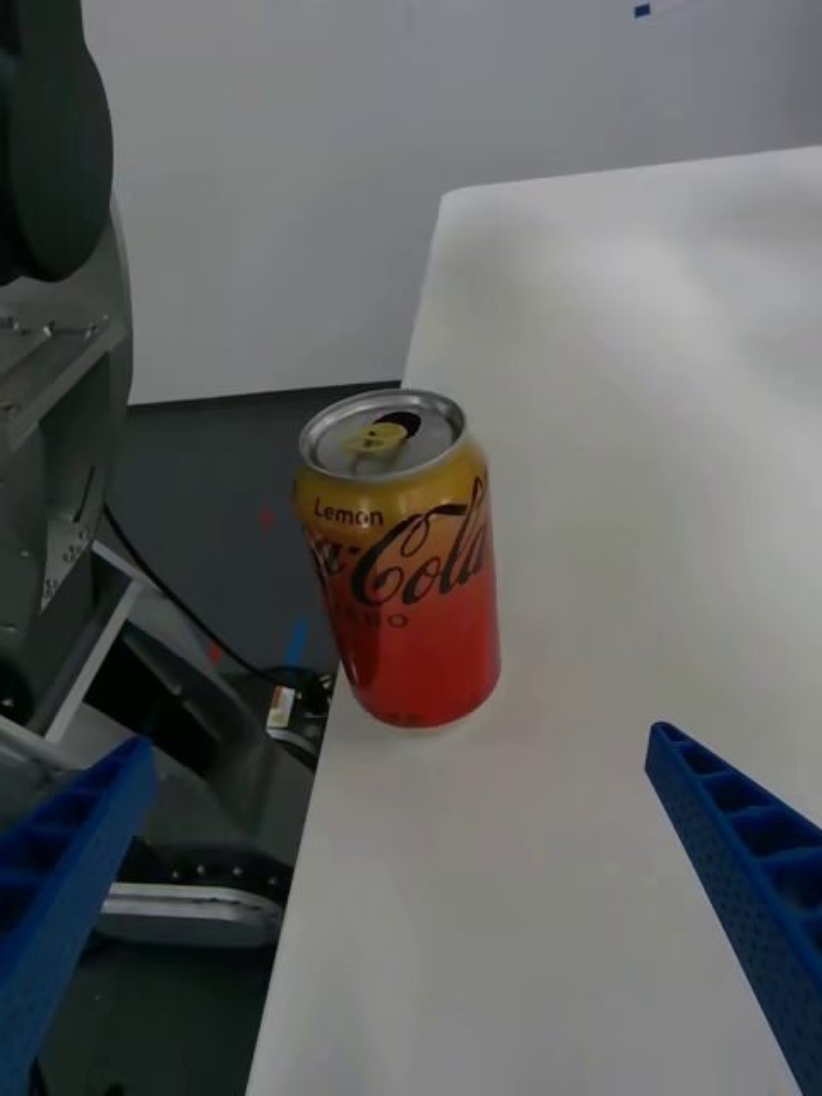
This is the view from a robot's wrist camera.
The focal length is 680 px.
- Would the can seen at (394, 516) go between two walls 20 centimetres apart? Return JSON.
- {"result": true}
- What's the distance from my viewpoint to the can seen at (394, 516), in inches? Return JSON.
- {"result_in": 8.3}
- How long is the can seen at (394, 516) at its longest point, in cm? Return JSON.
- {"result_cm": 13.3}
